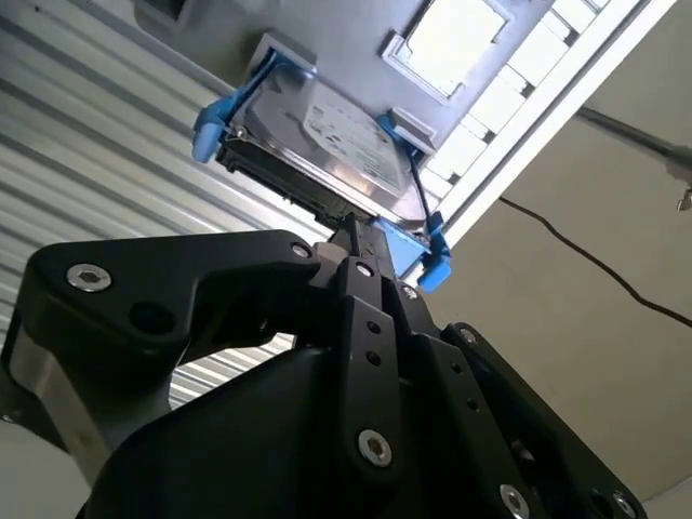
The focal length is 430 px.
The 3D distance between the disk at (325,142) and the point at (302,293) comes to 4.1 inches.
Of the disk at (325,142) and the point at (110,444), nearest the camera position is the point at (110,444).
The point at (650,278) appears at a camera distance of 54.8 inches.
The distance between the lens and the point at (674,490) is 87.2 inches.
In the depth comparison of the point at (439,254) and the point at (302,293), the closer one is the point at (302,293).
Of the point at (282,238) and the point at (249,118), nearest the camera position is the point at (282,238).
